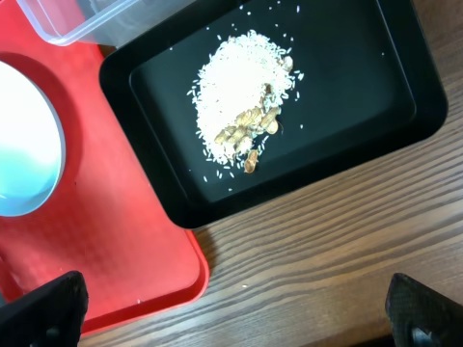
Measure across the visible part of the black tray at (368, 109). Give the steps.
Actual size ≈ 27.0 cm
Edge pixels: (129, 141), (420, 26)
Size in the image = sqrt((420 - 129)^2 + (141 - 26)^2) = 313 px
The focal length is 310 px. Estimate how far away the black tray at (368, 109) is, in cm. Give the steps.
Depth = focal length * actual size / size in the image = 310 * 27.0 / 313 = 26.7 cm
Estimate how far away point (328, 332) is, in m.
0.36
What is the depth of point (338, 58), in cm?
28.6
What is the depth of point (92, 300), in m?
0.41
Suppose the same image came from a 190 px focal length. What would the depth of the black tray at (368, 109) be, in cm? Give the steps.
Depth = focal length * actual size / size in the image = 190 * 27.0 / 313 = 16.4 cm
